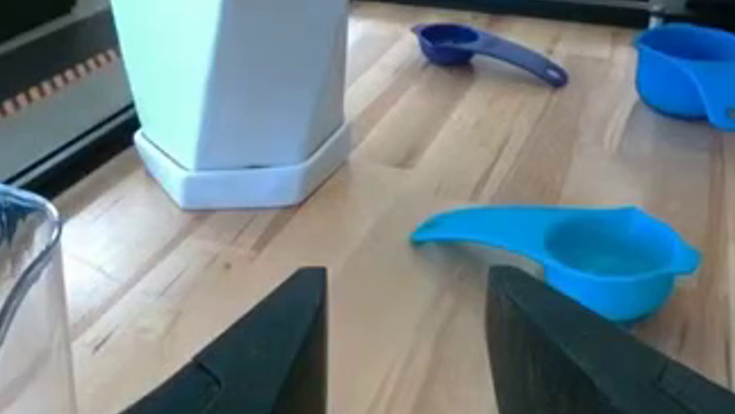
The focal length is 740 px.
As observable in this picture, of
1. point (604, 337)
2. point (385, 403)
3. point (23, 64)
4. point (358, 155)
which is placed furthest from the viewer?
point (23, 64)

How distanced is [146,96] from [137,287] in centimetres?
11.5

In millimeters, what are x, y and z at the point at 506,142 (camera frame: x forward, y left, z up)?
(491, -92, 43)

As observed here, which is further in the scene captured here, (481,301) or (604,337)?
(481,301)

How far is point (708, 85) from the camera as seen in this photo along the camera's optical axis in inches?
18.35

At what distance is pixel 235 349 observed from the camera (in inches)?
3.06

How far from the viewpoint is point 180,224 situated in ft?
1.336

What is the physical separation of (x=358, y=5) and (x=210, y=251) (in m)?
0.442

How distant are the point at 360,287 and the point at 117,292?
0.387 feet

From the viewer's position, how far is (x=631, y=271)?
351mm

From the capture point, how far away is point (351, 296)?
35.4cm

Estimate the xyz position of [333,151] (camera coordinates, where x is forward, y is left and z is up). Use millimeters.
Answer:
(446, 21, 34)

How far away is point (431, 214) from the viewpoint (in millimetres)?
413

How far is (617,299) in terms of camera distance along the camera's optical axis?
31.7 centimetres

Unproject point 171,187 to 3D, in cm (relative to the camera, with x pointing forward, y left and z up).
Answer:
(42.1, 11.2, 1.1)

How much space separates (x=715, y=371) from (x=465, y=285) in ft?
0.371

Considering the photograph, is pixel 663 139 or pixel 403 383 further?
pixel 663 139

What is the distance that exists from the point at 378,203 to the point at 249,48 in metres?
0.118

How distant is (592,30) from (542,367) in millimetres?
655

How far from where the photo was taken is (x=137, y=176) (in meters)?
0.452

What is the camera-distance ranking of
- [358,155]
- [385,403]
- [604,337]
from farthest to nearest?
[358,155], [385,403], [604,337]

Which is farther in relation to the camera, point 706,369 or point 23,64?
point 23,64

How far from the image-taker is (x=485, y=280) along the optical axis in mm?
364
